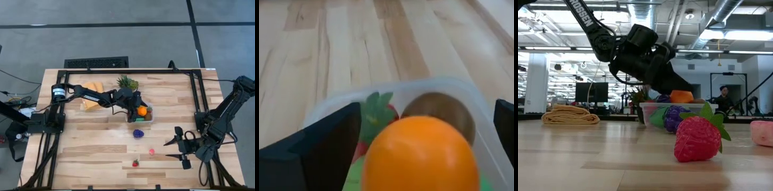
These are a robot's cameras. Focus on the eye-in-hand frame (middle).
end effector approach offset of the tupperware at (477, 101): 10 cm.
the orange at (420, 153) range from camera: 8 cm.
the tupperware at (477, 101) lateral displacement relative to the gripper: Right 6 cm.
